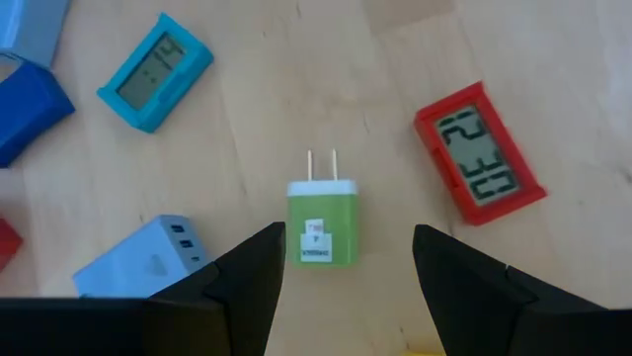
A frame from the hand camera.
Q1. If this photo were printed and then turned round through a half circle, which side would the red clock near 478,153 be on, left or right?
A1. left

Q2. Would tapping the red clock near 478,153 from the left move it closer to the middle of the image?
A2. no

